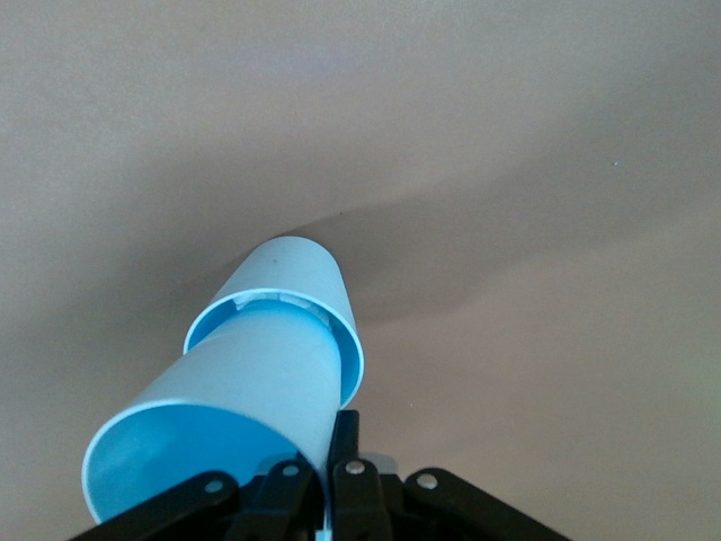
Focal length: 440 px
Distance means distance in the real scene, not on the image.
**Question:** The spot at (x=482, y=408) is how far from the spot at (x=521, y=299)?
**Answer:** 0.091 meters

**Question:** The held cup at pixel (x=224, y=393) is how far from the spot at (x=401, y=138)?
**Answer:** 0.157 meters

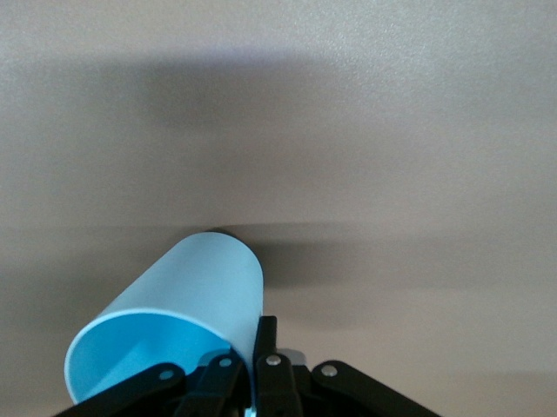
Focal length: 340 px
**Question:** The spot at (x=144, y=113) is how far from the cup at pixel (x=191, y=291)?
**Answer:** 0.094 meters

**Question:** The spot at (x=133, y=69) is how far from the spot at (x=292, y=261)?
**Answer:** 0.131 meters

